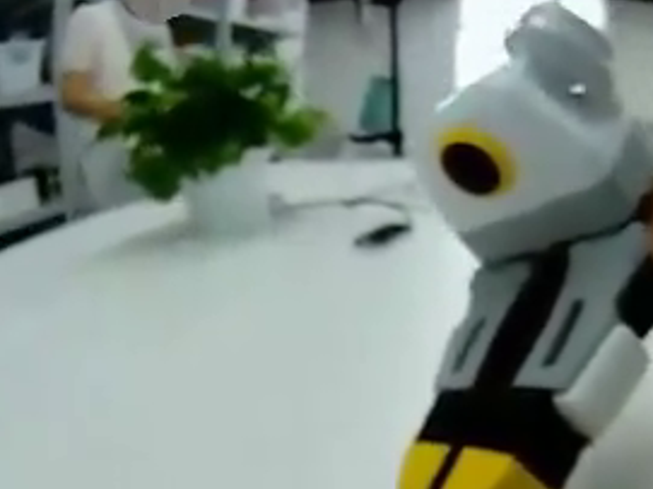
Give me the depth of the spot at pixel (71, 405).
(A) 59 centimetres
(B) 31 centimetres
(C) 16 centimetres
(D) 112 centimetres
-> B
Tell me the distance between the camera and the spot at pixel (169, 461).
(A) 25 centimetres
(B) 8 centimetres
(C) 5 centimetres
(D) 14 centimetres
-> A
Where along the depth axis is the spot at pixel (326, 66), counting from the camera?
(A) 252 centimetres
(B) 499 centimetres
-> B
How far away does the spot at pixel (78, 398) sit from the point where this was shot?
(A) 60 centimetres
(B) 113 centimetres
(C) 32 centimetres
-> C
Find the depth of the spot at pixel (177, 369).
(A) 35 centimetres
(B) 17 centimetres
-> A
Does the gap between the lens and the spot at pixel (307, 275) exceed 22 centimetres?
(A) No
(B) Yes
-> B
Where along the depth axis is the spot at pixel (613, 442), counting from the camera?
(A) 22 centimetres
(B) 43 centimetres
-> A
